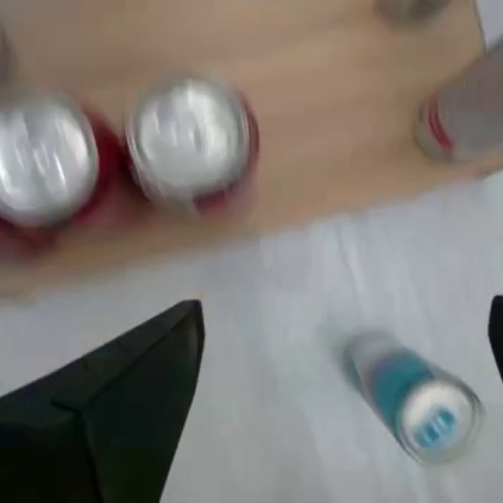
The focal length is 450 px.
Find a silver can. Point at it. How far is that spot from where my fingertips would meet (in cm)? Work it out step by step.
Where the fingertips would meet: pixel (345, 328), depth: about 10.9 cm
Silver can: pixel (190, 132), depth: about 20.5 cm
Forward = object depth - fingertip depth = 20.5 - 10.9 = 9.6 cm
Right of the fingertips: about -6.1 cm
Down from the fingertips: about -7.3 cm
Distance = sqrt(forward^2 + right^2 + down^2) = sqrt(9.6^2 + (-6.1)^2 + (-7.3)^2) = 13.5 cm
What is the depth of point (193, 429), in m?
0.37
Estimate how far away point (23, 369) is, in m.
0.35
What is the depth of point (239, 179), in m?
0.21
